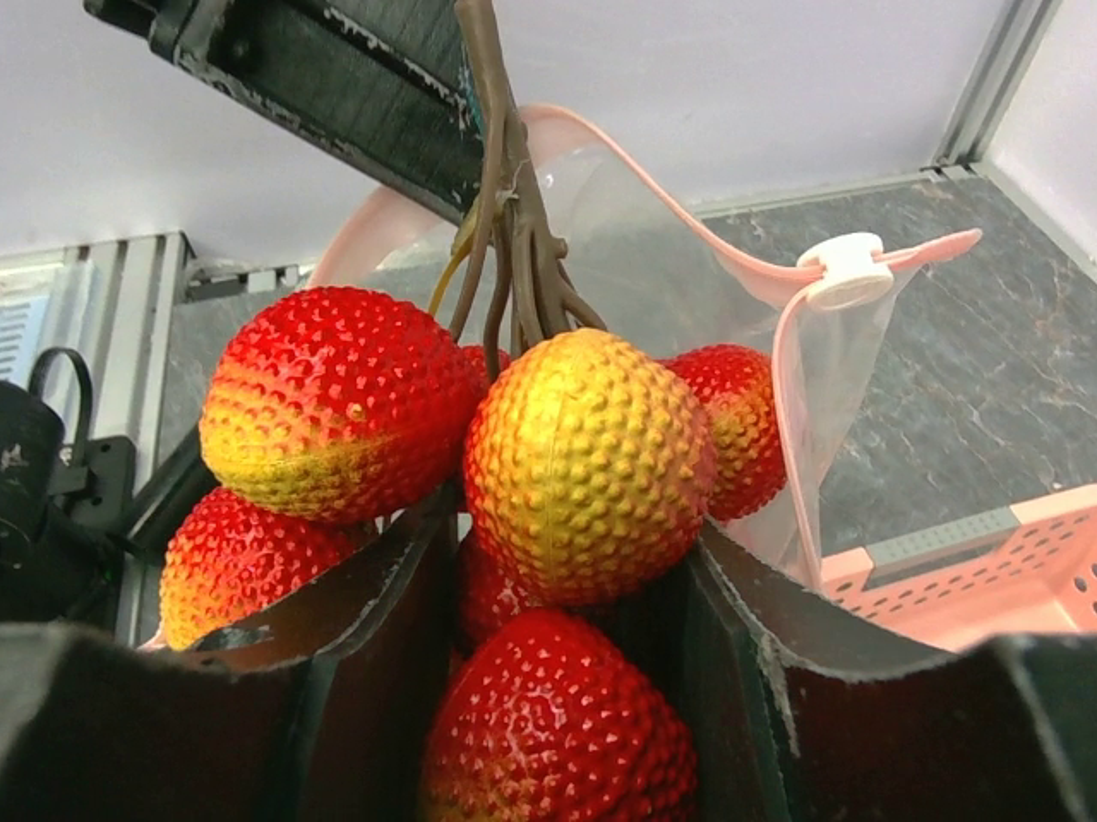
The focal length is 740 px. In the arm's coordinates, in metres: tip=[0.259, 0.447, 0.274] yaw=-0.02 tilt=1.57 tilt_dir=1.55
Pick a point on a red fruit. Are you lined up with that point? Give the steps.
Red fruit: at (722, 372)
Spot straight below the gripper: (557, 496)
Error right in the picture ≈ 0.034 m
Error up in the picture ≈ 0.020 m
Picture right, in the arm's axes = (cos(yaw), sin(yaw)) = (cos(-0.02), sin(-0.02)) = (1.000, -0.020)
Picture up, in the arm's axes = (-sin(yaw), cos(yaw)) = (0.020, 1.000)
Move = error right × picture right + error up × picture up = 0.034 × (1.000, -0.020) + 0.020 × (0.020, 1.000) = (0.034, 0.019) m
Target = tip + move = (0.259, 0.447) + (0.034, 0.019) = (0.293, 0.466) m
Length of the move = √(0.034² + 0.019²) = 0.039 m
Lined up (within 0.02 m)? 0.039 ≥ 0.02, so no
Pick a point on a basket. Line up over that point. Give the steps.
Basket: at (1067, 564)
Spot straight below the gripper: (557, 496)
Error right in the picture ≈ 0.273 m
Error up in the picture ≈ 0.098 m, after correcting for the viewing angle (in raw pixels, the point is below the landing spot)
Picture right, in the arm's axes = (cos(yaw), sin(yaw)) = (cos(-0.02), sin(-0.02)) = (1.000, -0.020)
Picture up, in the arm's axes = (-sin(yaw), cos(yaw)) = (0.020, 1.000)
Move = error right × picture right + error up × picture up = 0.273 × (1.000, -0.020) + 0.098 × (0.020, 1.000) = (0.275, 0.093) m
Target = tip + move = (0.259, 0.447) + (0.275, 0.093) = (0.534, 0.540) m
Length of the move = √(0.275² + 0.093²) = 0.290 m
Already lined up (within 0.02 m)? 0.290 ≥ 0.02, so no
